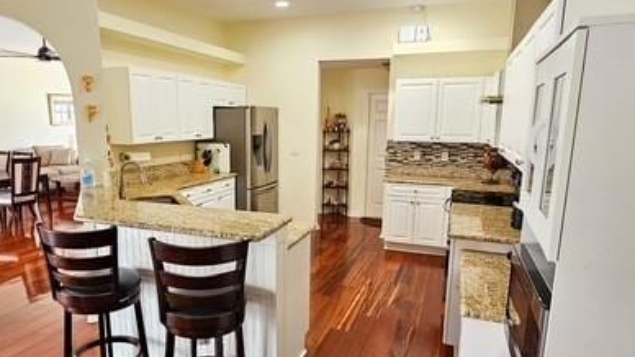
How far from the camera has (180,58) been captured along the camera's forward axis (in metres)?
5.12

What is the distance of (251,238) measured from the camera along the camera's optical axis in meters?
2.02

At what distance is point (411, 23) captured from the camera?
5.49 meters

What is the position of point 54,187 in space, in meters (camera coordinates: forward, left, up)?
(7.47, 4.86, -0.17)

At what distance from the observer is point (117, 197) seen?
9.71ft

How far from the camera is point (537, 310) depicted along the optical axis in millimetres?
1098

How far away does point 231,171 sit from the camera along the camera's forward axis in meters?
5.42

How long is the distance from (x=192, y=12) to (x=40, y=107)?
16.2 feet

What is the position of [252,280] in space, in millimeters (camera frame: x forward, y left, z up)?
(2304, 366, -566)

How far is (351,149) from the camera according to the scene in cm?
712

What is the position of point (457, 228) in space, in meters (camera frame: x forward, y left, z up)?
(2.92, -0.92, -0.34)

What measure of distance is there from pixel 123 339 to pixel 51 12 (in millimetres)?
2258

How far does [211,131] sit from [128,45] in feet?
4.87

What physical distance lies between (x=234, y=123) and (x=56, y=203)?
4.34m

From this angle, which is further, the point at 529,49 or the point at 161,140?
the point at 161,140

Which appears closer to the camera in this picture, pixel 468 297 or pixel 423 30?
pixel 468 297

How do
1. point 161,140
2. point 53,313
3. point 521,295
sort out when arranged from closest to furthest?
point 521,295 → point 53,313 → point 161,140

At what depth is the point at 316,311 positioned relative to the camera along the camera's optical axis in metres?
3.56

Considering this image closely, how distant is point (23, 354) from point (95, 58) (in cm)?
215

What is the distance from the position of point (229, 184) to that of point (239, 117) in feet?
2.77

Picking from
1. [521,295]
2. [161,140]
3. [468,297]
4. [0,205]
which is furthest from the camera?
[0,205]

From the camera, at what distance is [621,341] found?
3.13 ft

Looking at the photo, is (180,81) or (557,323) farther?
(180,81)
